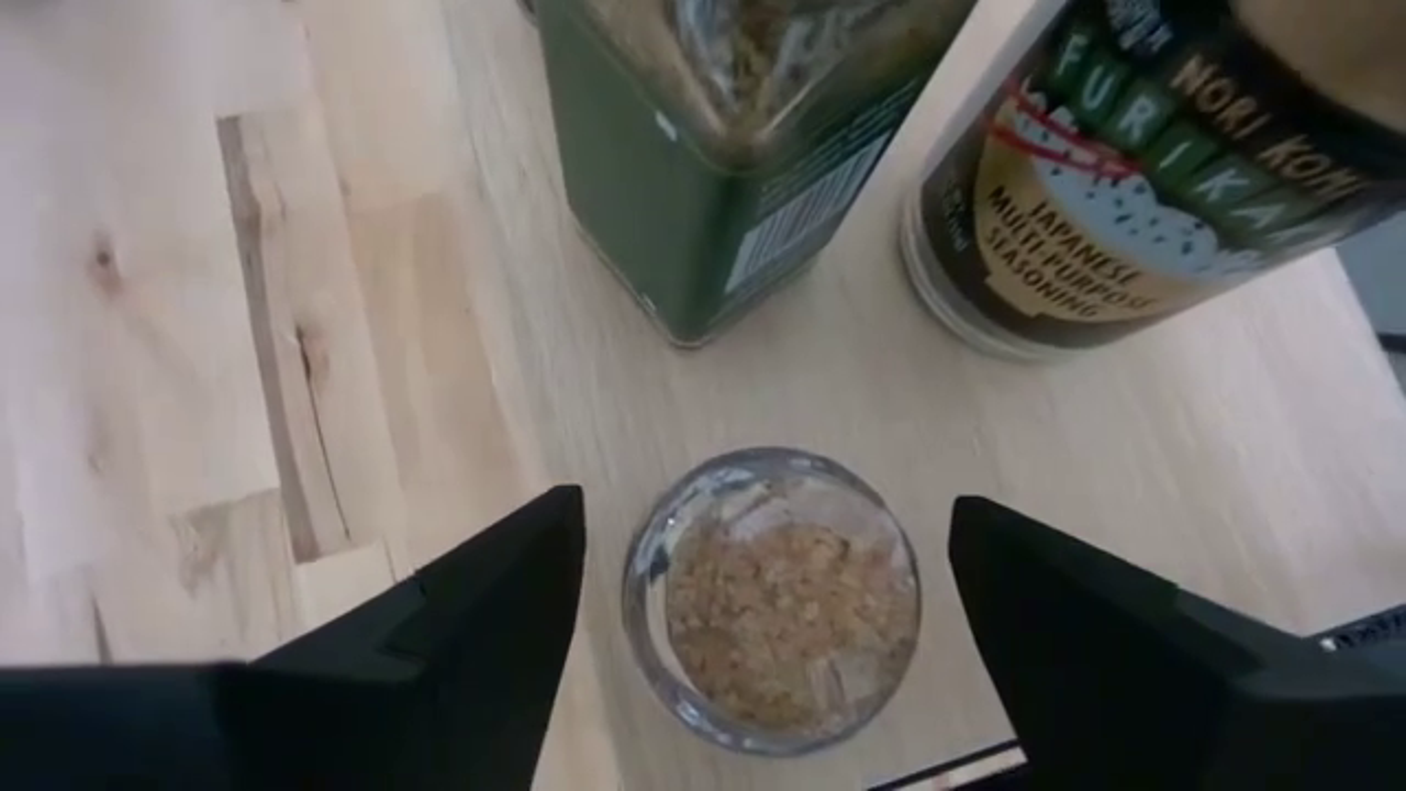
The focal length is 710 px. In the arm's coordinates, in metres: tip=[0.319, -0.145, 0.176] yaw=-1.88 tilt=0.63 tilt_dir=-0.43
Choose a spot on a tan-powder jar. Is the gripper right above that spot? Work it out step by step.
Tan-powder jar: at (770, 598)
Going straight down, the gripper lands at: (774, 521)
Error right in the picture ≈ -0.006 m
Error up in the picture ≈ -0.011 m
Picture right, in the arm's axes = (cos(yaw), sin(yaw)) = (cos(-1.88), sin(-1.88)) = (-0.304, -0.953)
Picture up, in the arm's axes = (-sin(yaw), cos(yaw)) = (0.953, -0.304)
Move = error right × picture right + error up × picture up = -0.006 × (-0.304, -0.953) + (-0.011) × (0.953, -0.304) = (-0.009, 0.009) m
Target = tip + move = (0.319, -0.145) + (-0.009, 0.009) = (0.310, -0.136) m
Length of the move = √((-0.009)² + 0.009²) = 0.013 m
Lined up (within 0.02 m)? 0.013 < 0.02, so yes
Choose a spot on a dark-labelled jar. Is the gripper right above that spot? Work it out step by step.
Dark-labelled jar: at (1121, 154)
Going straight down, the gripper lands at: (774, 521)
Error right in the picture ≈ 0.042 m
Error up in the picture ≈ 0.046 m
Picture right, in the arm's axes = (cos(yaw), sin(yaw)) = (cos(-1.88), sin(-1.88)) = (-0.304, -0.953)
Picture up, in the arm's axes = (-sin(yaw), cos(yaw)) = (0.953, -0.304)
Move = error right × picture right + error up × picture up = 0.042 × (-0.304, -0.953) + 0.046 × (0.953, -0.304) = (0.031, -0.054) m
Target = tip + move = (0.319, -0.145) + (0.031, -0.054) = (0.350, -0.199) m
Length of the move = √(0.031² + (-0.054)²) = 0.062 m
Lined up (within 0.02 m)? 0.062 ≥ 0.02, so no
